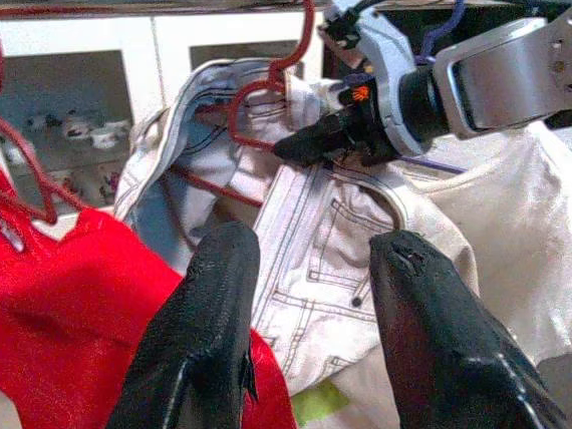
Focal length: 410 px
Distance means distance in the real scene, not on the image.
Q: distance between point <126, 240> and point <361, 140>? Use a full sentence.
The straight-line distance between point <126, 240> and point <361, 140> is 0.172 m.

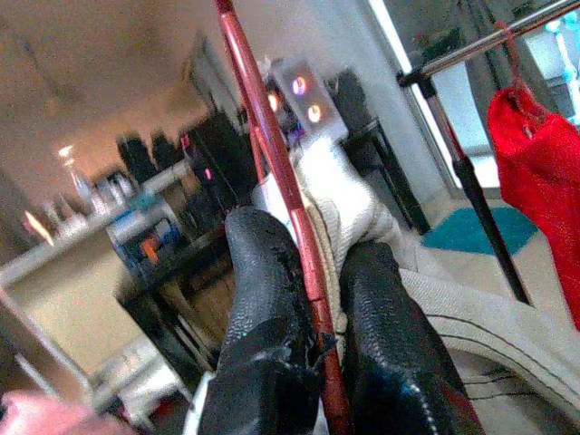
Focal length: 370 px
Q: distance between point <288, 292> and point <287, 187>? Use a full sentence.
The straight-line distance between point <288, 292> and point <287, 187> is 0.025 m.

